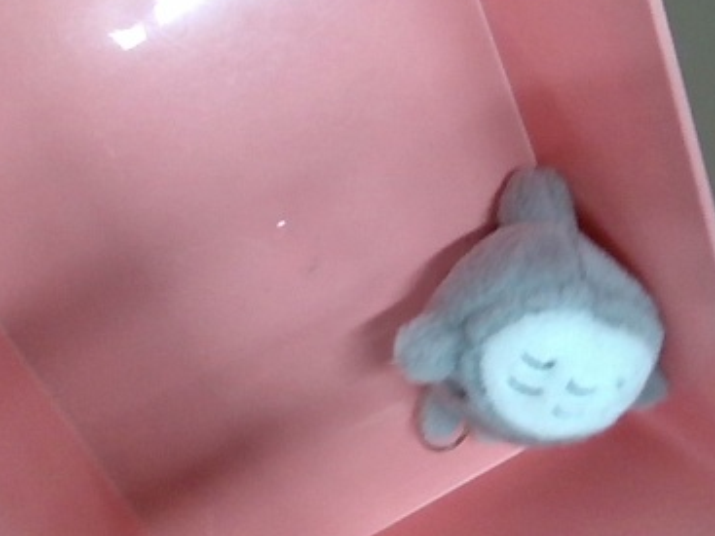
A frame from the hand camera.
How far is the pink bin at column 152, row 170 to pixel column 47, row 486? Roughly is fine. -> 12 cm.
Tell me the distance from the camera to the pink bin at column 152, row 170. Roughly is fine. -> 28 cm.
Camera-to-pixel column 651, row 158 range? Roughly is fine. -> 24 cm.
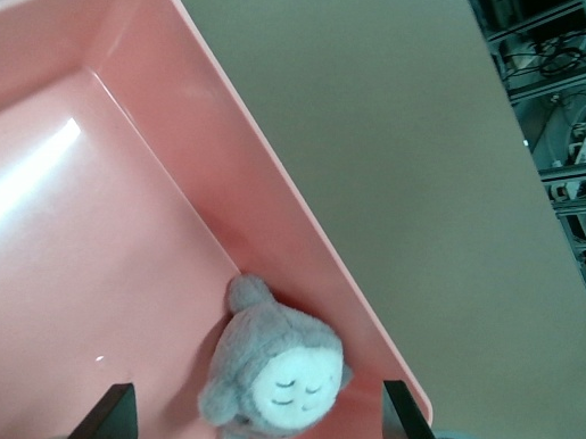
How far is the pink bin at column 36, row 241 to pixel column 163, row 414? Roughly is fine. -> 13 cm.
Tell me the distance from the camera to pixel column 314, row 354. Roughly is fine. -> 27 cm.
Camera-to-pink bin at column 36, row 241 range? Roughly is fine. -> 24 cm.
